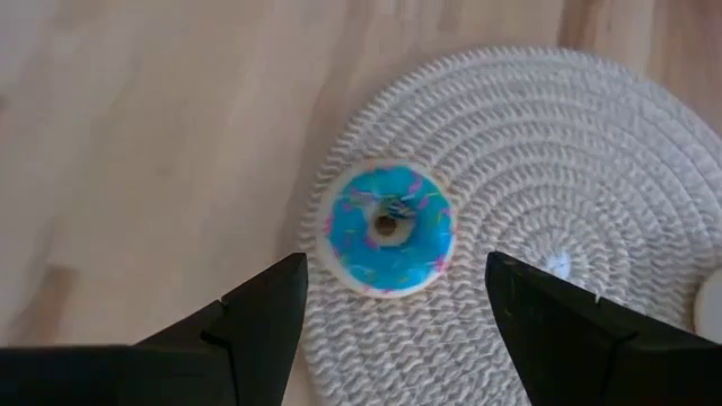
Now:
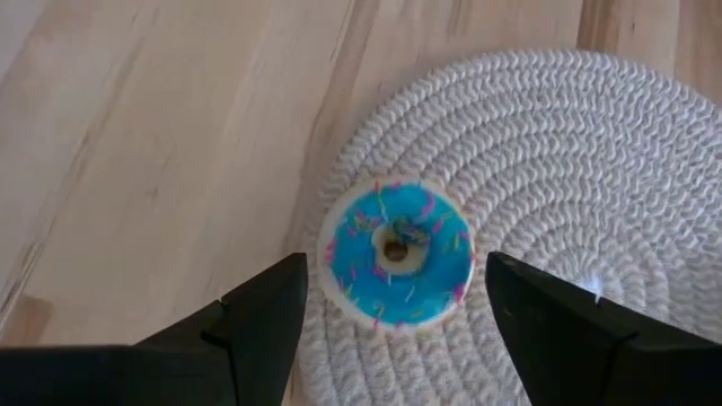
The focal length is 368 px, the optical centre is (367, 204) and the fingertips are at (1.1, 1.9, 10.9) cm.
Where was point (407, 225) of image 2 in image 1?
[396, 202]
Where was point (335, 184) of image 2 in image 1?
[332, 166]
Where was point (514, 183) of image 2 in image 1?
[495, 168]
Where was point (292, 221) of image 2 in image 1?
[293, 199]
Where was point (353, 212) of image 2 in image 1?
[348, 190]
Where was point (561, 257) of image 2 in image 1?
[535, 236]
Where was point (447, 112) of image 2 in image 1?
[435, 102]
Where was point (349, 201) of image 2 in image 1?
[344, 181]
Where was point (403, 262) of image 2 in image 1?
[392, 235]
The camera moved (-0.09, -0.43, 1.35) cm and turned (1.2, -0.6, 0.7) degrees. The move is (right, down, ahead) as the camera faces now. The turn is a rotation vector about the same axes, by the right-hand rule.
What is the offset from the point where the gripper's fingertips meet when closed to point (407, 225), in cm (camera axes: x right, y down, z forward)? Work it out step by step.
In image 1: (396, 202)
Lens distortion: small
With the camera's turn undone = (396, 202) rotated by (-1.2, 0.6, -0.7) degrees = (400, 209)
Disparity in y = 209 - 225 = -16 px
Pixels from centre = 209 - 204 = 5 px
Depth = (focal length * move down - pixels from centre * move ahead) / disparity = (368 * (-0.43) - 5 * 1.35) / (-16) = (-158.24 - 6.75) / (-16) = -164.99 / (-16) = 10.3 cm
Right of the camera = (x - centre x) * depth / focal length = (407 - 367) * 10.3 / 368 = 1.1 cm
Down from the camera = (y - centre y) * depth / focal length = (225 - 204) * 10.3 / 368 = 0.6 cm
From the fingertips = (right, down, depth) - fingertips = (1.1, 0.6, 10.3) - (1.1, 1.9, 10.9) = (0.0, -1.3, -0.6) cm
Between the fingers? maybe
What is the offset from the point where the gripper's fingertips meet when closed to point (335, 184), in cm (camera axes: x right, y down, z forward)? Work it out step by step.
In image 1: (332, 166)
Lens distortion: small, but the parallax is too slight for a reliable depth
Depth ≈ 12.9 cm
Right of the camera = (x - centre x) * depth / focal length = (335 - 367) * 12.9 / 368 = -1.1 cm
Down from the camera = (y - centre y) * depth / focal length = (184 - 204) * 12.9 / 368 = -0.7 cm
From the fingertips = (right, down, depth) - fingertips = (-1.1, -0.7, 12.9) - (1.1, 1.9, 10.9) = (-2.2, -2.6, 2.0) cm
Between the fingers? no
